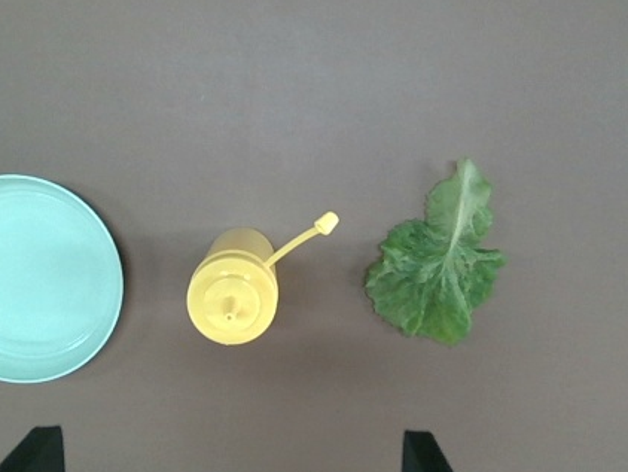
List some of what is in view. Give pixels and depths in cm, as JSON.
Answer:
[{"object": "leaf", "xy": [439, 264], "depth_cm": 54.2}]

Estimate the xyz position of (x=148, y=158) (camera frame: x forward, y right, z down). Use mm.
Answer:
(533, -156, -73)

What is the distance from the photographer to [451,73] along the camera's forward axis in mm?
536

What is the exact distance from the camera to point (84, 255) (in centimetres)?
53.4

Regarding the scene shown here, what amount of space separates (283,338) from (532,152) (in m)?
0.294

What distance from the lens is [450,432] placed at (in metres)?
0.584

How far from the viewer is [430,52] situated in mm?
532

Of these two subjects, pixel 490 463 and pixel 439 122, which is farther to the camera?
pixel 490 463

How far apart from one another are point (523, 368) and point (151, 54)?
0.467 m

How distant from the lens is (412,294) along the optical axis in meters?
0.548

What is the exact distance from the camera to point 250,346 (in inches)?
22.13

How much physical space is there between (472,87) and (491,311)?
0.215 metres

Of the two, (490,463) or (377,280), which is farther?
(490,463)

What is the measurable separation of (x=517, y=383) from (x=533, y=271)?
4.43 inches

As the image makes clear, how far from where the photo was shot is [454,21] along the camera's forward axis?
0.530 metres

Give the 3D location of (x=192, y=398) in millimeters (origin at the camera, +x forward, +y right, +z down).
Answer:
(567, -121, 162)

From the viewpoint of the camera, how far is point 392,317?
556mm

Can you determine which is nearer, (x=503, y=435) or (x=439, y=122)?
(x=439, y=122)
